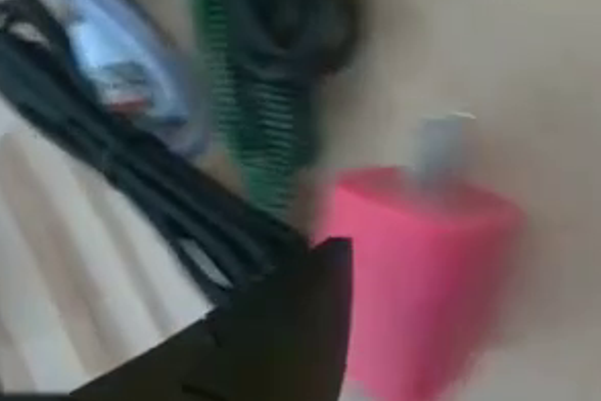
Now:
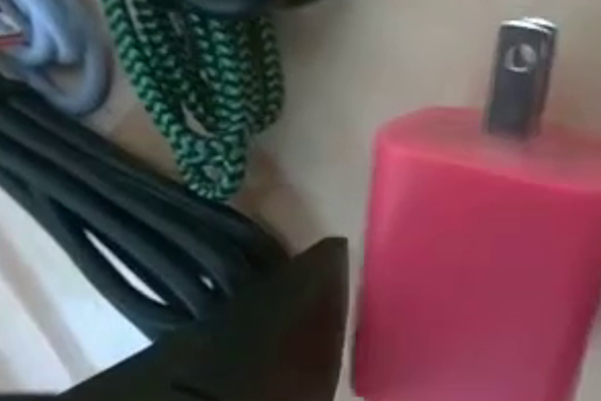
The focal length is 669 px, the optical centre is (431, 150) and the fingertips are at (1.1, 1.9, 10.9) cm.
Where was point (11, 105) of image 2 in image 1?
[142, 148]
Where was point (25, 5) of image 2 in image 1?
[155, 80]
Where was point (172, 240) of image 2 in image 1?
[239, 242]
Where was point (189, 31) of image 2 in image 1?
[257, 95]
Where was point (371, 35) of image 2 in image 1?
[382, 98]
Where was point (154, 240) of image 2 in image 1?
[228, 242]
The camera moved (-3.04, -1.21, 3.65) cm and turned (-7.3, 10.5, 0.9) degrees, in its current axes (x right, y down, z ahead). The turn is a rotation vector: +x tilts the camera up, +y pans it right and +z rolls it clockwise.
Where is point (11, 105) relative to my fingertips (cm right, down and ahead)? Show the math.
Same point in image 1: (142, 148)
Lens distortion: small
Without the rotation = (142, 148) rotated by (7.3, -10.5, -0.9) degrees = (-22, 63)
Shift in y = 63 − 105 = -42 px
Pixels from centre = 63 − 150 = -87 px
Depth = (focal length × move down − pixels from centre × move ahead) / shift = (669 × (-1.21) − (-87) × 3.65) / (-42) = (-809.49 − (-317.55)) / (-42) = -491.94 / (-42) = 11.7 cm
Right of the camera = (x − centre x) × depth / focal length = (11 − 431) × 11.7 / 669 = -7.3 cm
Down from the camera = (y − centre y) × depth / focal length = (105 − 150) × 11.7 / 669 = -0.8 cm
Offset = (right, down, depth) − fingertips = (-7.3, -0.8, 11.7) − (1.1, 1.9, 10.9) = (-8.4, -2.7, 0.8) cm
If I closed now, would that point be between the fingertips? no
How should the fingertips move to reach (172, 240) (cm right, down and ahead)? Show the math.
Same point in image 1: (239, 242)
Lens distortion: small
Without the rotation = (239, 242) rotated by (7.3, -10.5, -0.9) degrees = (101, 164)
Shift in y = 164 − 240 = -76 px
Pixels from centre = 164 − 150 = 14 px
Depth = (focal length × move down − pixels from centre × move ahead) / shift = (669 × (-1.21) − 14 × 3.65) / (-76) = (-809.49 − 51.1) / (-76) = -860.59 / (-76) = 11.3 cm
Right of the camera = (x − centre x) × depth / focal length = (172 − 431) × 11.3 / 669 = -4.4 cm
Down from the camera = (y − centre y) × depth / focal length = (240 − 150) × 11.3 / 669 = 1.5 cm
Offset = (right, down, depth) − fingertips = (-4.4, 1.5, 11.3) − (1.1, 1.9, 10.9) = (-5.5, -0.4, 0.4) cm
If I closed now, would that point be between the fingertips? no
